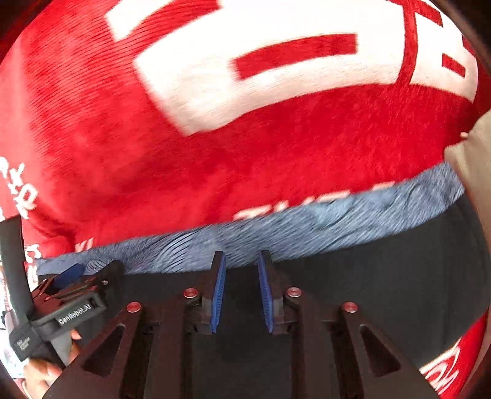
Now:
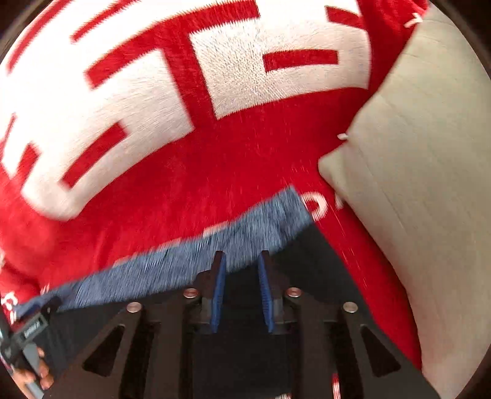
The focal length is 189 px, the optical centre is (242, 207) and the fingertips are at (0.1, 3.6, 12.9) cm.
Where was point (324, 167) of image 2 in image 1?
[450, 154]
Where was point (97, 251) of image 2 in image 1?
[202, 197]
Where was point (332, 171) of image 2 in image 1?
[458, 158]
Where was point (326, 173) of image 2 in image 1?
[451, 159]
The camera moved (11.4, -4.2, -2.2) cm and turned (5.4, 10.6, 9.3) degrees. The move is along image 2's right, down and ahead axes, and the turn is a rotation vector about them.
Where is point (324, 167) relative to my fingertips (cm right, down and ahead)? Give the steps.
Match in image 1: (450, 154)
Lens distortion: too large to triangulate
Depth: about 17.4 cm
Right of the camera: about 8.3 cm
Down from the camera: about -4.0 cm
From the fingertips = (right, down, depth) - fingertips = (8.3, -4.0, 17.4) - (0.1, 3.6, 12.9) = (8.2, -7.6, 4.5) cm
If I closed now, would that point be between the fingertips? no
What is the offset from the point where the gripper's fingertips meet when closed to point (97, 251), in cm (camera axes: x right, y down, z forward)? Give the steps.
Match in image 1: (202, 197)
Lens distortion: too large to triangulate
Depth: about 17.8 cm
Right of the camera: about -18.0 cm
Down from the camera: about 5.4 cm
From the fingertips = (right, down, depth) - fingertips = (-18.0, 5.4, 17.8) - (0.1, 3.6, 12.9) = (-18.1, 1.8, 4.9) cm
If I closed now, would that point be between the fingertips? no
